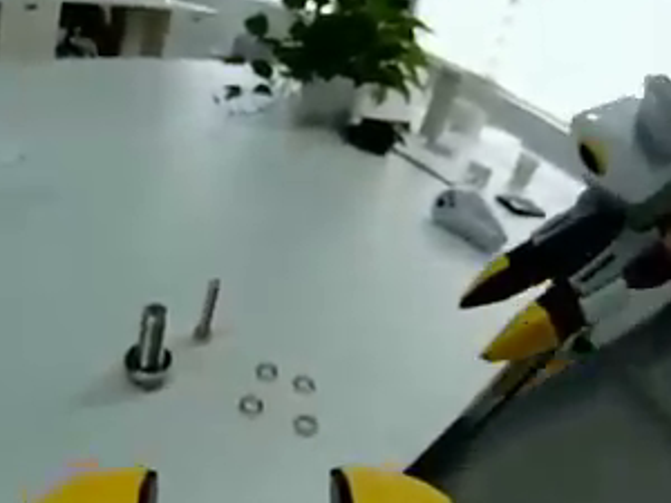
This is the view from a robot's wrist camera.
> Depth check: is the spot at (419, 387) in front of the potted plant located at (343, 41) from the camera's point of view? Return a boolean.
True
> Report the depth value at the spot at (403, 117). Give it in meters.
1.215 meters
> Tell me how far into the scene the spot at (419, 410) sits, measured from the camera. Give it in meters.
0.409 meters
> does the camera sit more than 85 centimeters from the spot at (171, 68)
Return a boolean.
True
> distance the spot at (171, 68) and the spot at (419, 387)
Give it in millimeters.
1092 millimeters
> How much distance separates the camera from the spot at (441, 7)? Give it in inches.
101.1 inches
